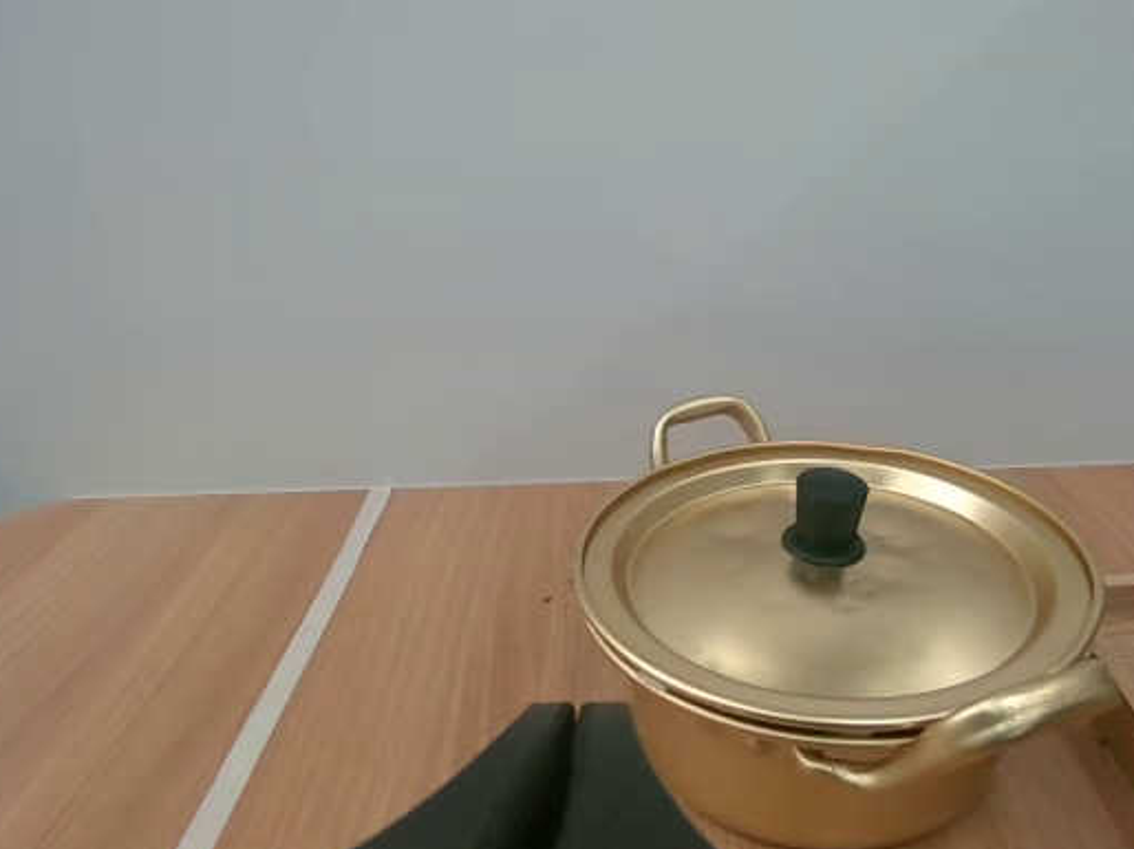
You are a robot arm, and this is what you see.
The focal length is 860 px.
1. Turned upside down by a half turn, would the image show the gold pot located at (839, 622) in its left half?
Yes.
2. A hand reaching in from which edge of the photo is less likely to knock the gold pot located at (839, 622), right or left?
Left.
